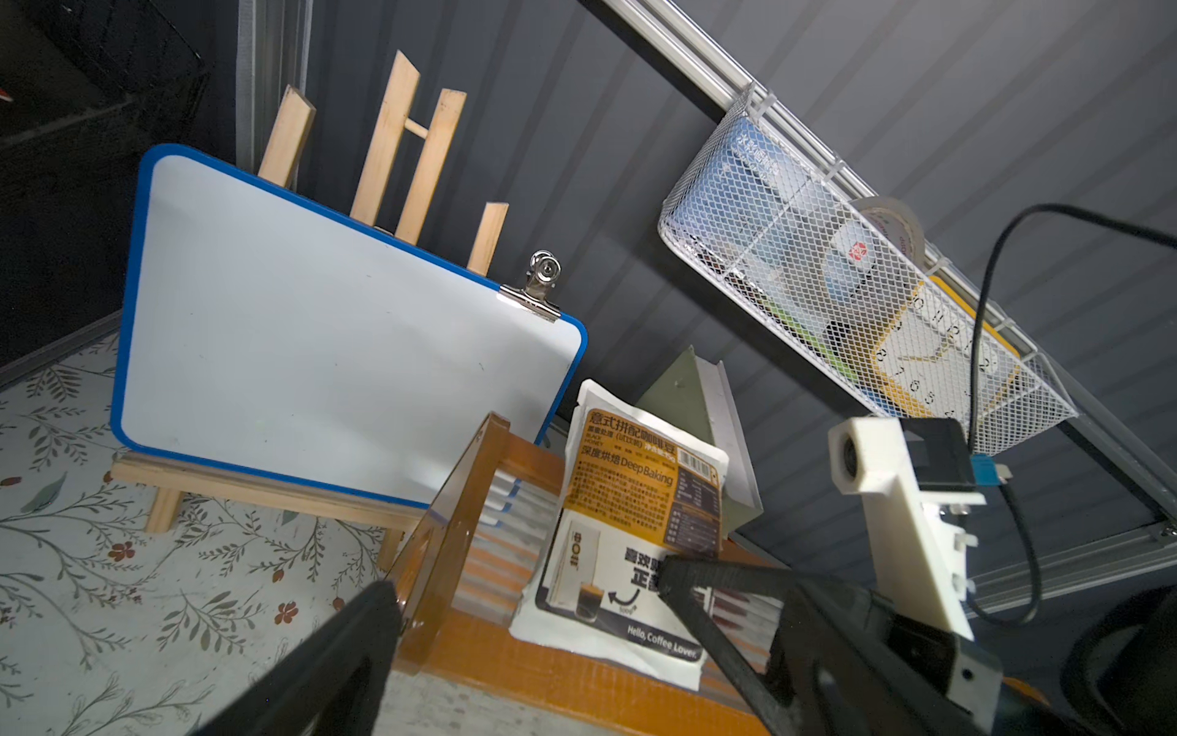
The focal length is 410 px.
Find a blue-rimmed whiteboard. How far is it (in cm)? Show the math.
Pixel: (320, 359)
Edge pixels: (266, 476), (375, 229)
Span in the image = sqrt((375 - 266)**2 + (476 - 229)**2) = 270 px
Real span ~ 21.1 cm
Depth = focal length * real span / span in the image = 410 * 21.1 / 270 = 32.0 cm
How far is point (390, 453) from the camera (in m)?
0.351
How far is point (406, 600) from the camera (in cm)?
15.7
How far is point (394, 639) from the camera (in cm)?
9.5
